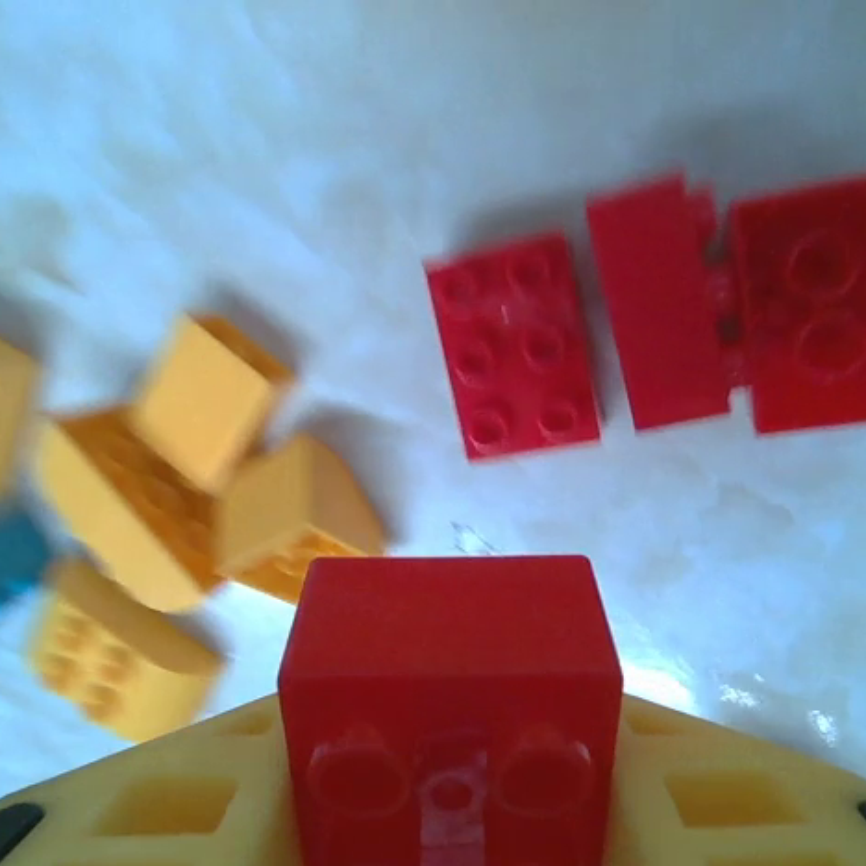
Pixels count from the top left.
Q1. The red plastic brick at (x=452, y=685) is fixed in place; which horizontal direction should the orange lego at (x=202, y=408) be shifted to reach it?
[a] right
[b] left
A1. a

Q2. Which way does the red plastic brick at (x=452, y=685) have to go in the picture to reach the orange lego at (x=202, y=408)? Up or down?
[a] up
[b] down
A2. a

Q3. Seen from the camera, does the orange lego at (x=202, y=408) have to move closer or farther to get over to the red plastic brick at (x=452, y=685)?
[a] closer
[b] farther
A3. a

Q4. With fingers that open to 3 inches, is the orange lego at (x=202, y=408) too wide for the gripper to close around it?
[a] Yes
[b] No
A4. b

